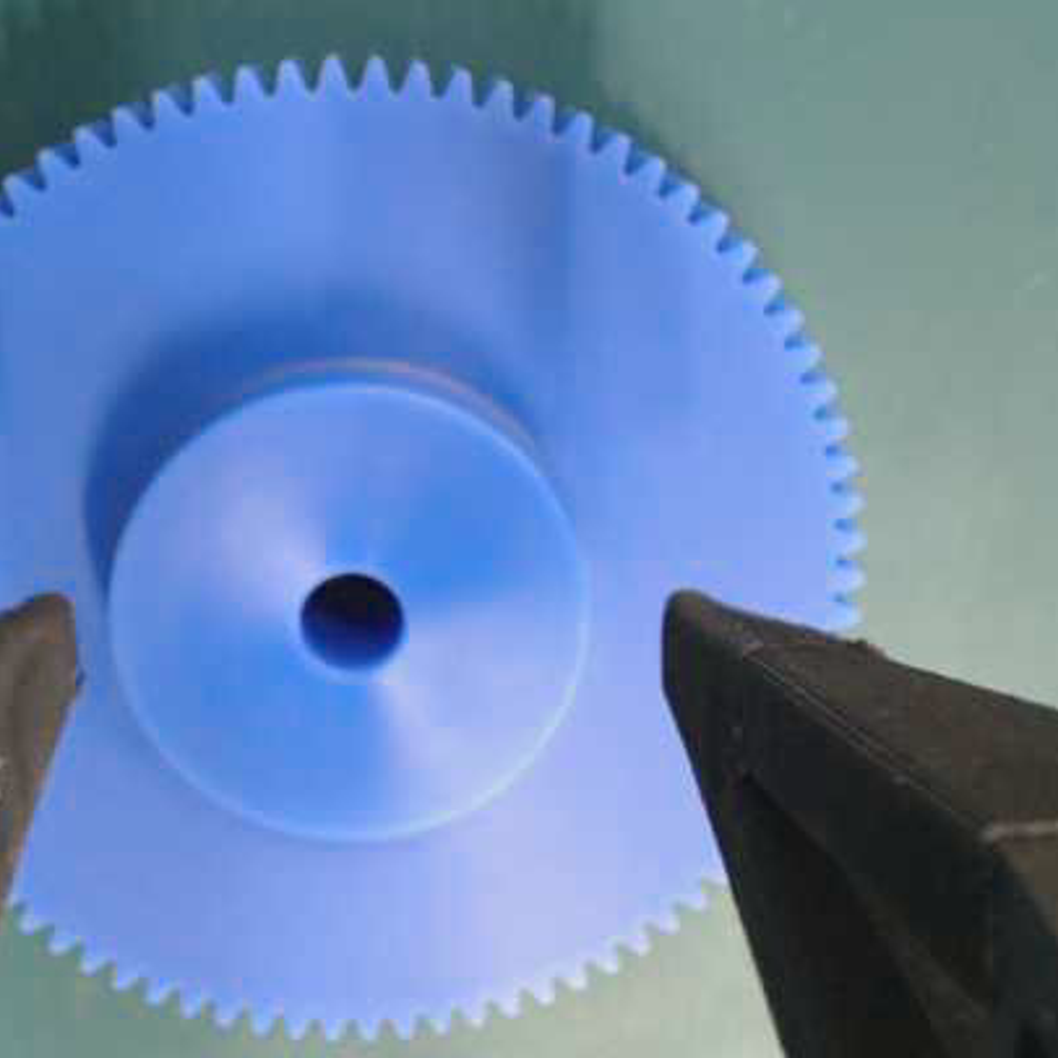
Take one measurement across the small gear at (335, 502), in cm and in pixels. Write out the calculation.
Actual size ≈ 12.2 cm
Endpoints: (91, 125), (622, 945)
Apparent size = sqrt((622 - 91)^2 + (945 - 125)^2) = 977 px
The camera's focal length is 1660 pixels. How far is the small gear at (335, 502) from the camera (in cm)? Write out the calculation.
Depth = focal length * actual size / apparent size = 1660 * 12.2 / 977 = 20.7 cm
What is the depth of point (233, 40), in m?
0.195
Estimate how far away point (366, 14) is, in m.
0.195
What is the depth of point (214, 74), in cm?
19.6
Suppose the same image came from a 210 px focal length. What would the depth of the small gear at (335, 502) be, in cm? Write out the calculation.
Depth = focal length * actual size / apparent size = 210 * 12.2 / 977 = 2.6 cm
